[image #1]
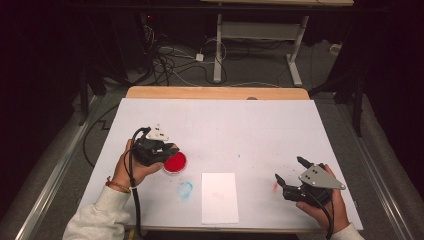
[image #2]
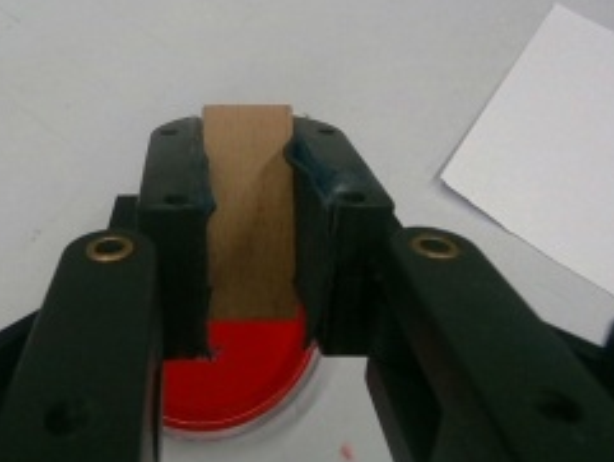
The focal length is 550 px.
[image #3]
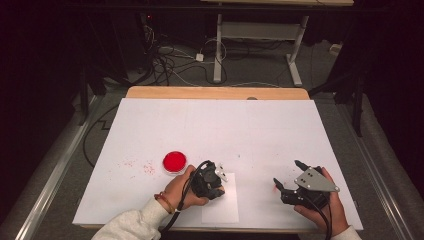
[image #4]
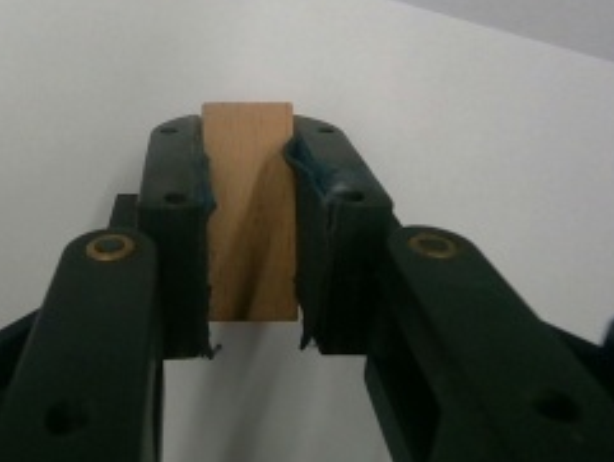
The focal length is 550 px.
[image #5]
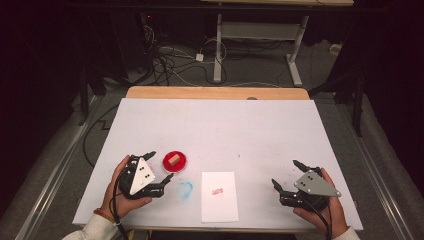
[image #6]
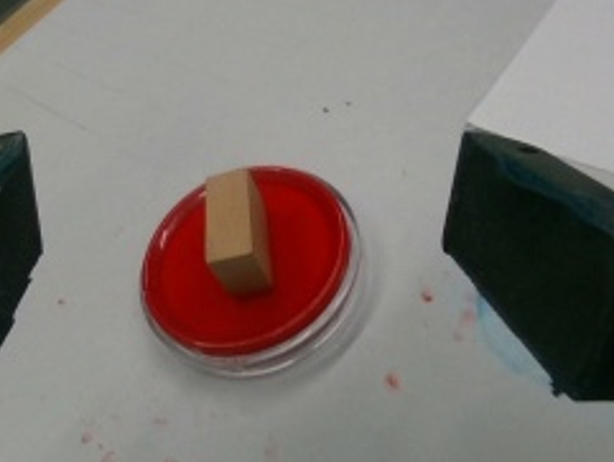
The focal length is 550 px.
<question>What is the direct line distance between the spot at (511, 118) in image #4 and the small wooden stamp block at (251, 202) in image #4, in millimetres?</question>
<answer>62mm.</answer>
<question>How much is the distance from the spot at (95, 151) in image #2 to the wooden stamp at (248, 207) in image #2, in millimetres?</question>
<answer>134mm.</answer>
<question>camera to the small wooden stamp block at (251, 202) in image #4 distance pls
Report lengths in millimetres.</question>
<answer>95mm.</answer>
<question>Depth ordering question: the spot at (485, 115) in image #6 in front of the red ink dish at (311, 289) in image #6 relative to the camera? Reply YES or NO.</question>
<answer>NO.</answer>
